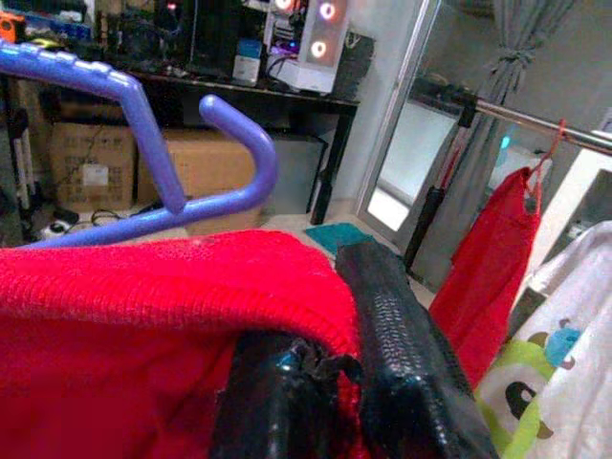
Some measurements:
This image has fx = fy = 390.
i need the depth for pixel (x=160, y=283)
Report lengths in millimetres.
approximately 66 mm

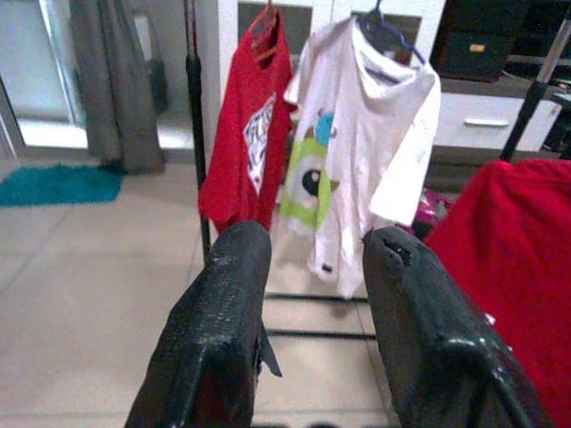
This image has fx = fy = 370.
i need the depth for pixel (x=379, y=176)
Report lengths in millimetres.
approximately 728 mm

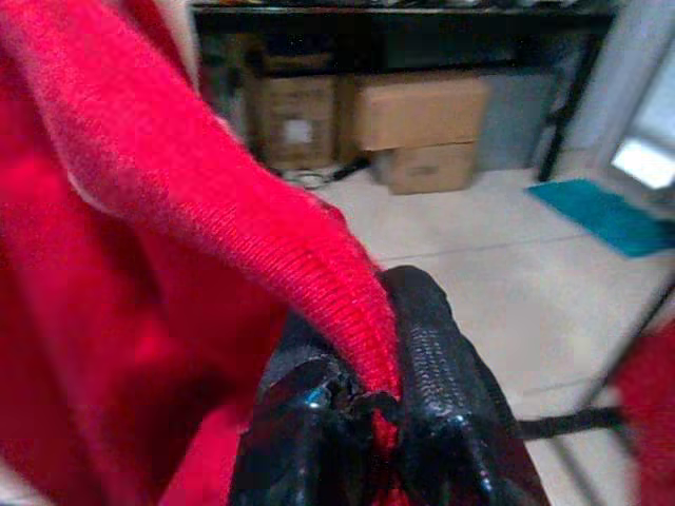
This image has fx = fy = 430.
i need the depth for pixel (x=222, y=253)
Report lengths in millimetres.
approximately 64 mm

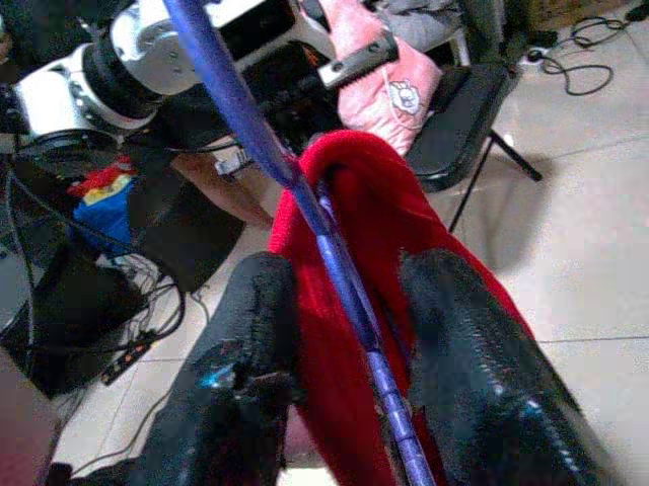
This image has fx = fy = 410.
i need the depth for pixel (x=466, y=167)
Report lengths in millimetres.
approximately 810 mm

